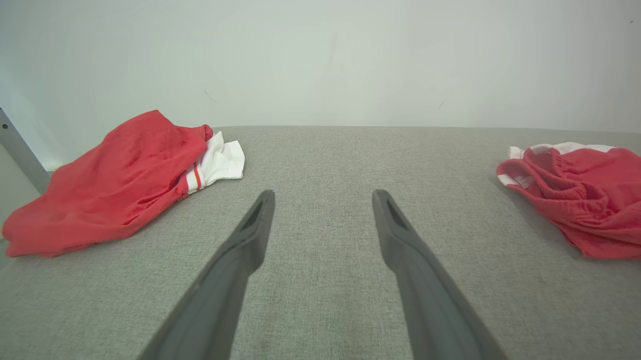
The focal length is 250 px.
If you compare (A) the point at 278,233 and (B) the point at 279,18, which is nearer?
(A) the point at 278,233

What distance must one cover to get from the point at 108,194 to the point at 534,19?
0.821 metres

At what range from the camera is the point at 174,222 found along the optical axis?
9.77 inches

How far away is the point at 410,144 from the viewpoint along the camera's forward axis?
368mm

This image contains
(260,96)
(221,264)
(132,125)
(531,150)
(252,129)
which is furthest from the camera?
(260,96)

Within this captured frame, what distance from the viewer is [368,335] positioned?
16.3 cm

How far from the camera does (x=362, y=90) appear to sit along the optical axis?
0.588 meters

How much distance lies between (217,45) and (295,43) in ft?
0.599

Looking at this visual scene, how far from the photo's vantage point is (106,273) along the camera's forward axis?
204mm

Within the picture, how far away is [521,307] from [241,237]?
0.210 meters

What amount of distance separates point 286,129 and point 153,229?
279 millimetres

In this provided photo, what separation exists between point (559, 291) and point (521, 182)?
0.117 m

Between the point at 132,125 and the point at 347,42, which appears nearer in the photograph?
the point at 132,125

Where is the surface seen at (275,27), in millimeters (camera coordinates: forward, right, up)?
(526, -101, 363)

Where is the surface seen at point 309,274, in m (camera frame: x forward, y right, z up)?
(0.197, -0.010, -0.069)

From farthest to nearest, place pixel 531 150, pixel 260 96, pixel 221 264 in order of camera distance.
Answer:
pixel 260 96
pixel 531 150
pixel 221 264

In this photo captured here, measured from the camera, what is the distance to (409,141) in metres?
0.383

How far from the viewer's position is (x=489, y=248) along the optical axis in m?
0.209

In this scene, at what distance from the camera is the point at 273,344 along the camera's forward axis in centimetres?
16.2

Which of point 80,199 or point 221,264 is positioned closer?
point 221,264

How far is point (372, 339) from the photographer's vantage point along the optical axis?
0.162 meters

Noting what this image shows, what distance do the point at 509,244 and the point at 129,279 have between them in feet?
1.093

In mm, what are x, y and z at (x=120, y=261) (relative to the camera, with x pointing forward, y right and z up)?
(214, -184, -65)
